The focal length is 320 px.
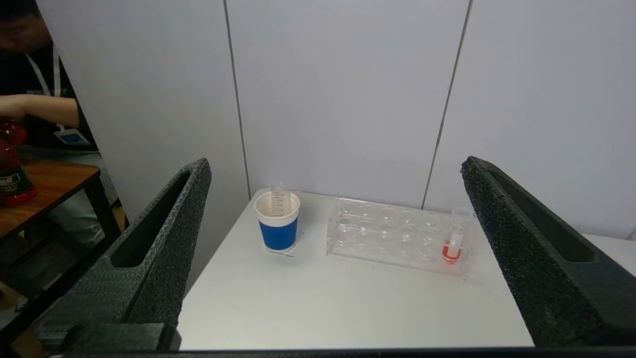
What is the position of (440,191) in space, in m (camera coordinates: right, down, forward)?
(0.263, 0.031, 0.669)

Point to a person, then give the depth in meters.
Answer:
(29, 74), 0.987 meters

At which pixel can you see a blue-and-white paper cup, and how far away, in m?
(277, 221), 0.545 m

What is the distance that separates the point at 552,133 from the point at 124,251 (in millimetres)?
667

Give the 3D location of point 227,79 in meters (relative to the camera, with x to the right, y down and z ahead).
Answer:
(-0.178, -0.197, 0.652)

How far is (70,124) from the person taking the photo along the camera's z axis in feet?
3.310

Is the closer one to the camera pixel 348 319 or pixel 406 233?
pixel 348 319

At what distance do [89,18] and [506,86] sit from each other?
808 millimetres

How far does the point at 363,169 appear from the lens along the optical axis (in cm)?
68.5

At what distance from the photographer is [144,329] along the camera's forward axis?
0.060 metres

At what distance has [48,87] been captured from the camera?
0.997 metres

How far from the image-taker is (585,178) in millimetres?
581

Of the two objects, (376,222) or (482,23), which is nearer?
(482,23)

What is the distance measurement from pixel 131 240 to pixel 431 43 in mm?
551

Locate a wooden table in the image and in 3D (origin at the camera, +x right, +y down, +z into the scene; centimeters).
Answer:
(55, 182), at (-65.7, 1.5, 80.6)

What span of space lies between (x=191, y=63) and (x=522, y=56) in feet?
1.972

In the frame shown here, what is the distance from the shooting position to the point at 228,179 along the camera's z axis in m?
0.815

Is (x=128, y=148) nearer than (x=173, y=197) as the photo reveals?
No

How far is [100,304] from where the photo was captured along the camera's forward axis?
65mm

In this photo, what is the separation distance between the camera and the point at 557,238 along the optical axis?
0.084 meters
